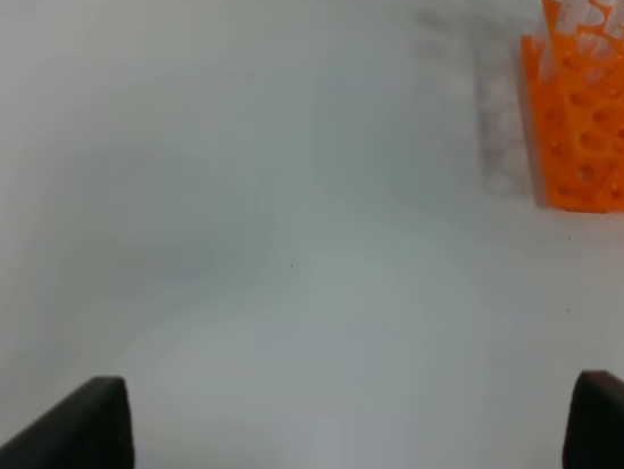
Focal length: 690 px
For this image, determine the depth of pixel 98,71. Use cm. Just the number.
=> 53.0
What's the length of the vector from pixel 595,186 to pixel 68,314 (cm)? Just the number.
=> 34.3
How far are pixel 570,249 and pixel 90,284 from each other (cm)? Just the number.
=> 30.7
is pixel 313,190 closer than 20 centimetres to the camera
(yes/no)
=> no
What's the z-distance of pixel 68,314 from the camera (cm)? Just the number.
=> 41.0
Calculate the distance from pixel 313,190 to pixel 98,71. Use cm. Just the number.
=> 19.4
